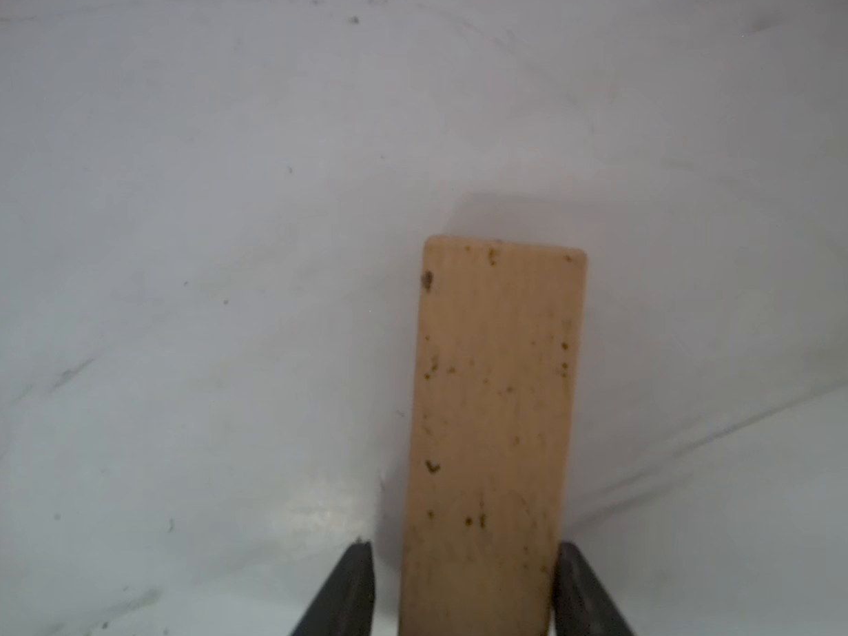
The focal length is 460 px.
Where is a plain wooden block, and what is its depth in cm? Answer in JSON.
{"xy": [452, 611], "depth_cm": 8.0}
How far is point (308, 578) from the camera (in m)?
0.10
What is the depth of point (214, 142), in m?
0.09
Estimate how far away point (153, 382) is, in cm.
9.9
